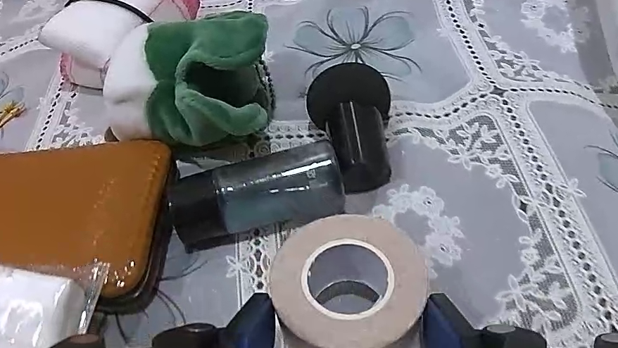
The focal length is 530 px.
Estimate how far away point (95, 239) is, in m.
0.189
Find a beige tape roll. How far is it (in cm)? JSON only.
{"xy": [347, 298], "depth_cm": 14.9}
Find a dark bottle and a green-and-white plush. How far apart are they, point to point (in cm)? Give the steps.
Dark bottle: pixel (262, 196), depth ≈ 20.3 cm
Green-and-white plush: pixel (192, 79), depth ≈ 21.4 cm
Gap in the image plane ≈ 5.9 cm
Depth gap = 21.4 - 20.3 = 1.1 cm
Total distance = √(gap in the image plane² + depth gap²) = √(5.9² + 1.1²) = 6.0 cm
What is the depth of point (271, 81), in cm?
27.5
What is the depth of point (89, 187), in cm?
20.6
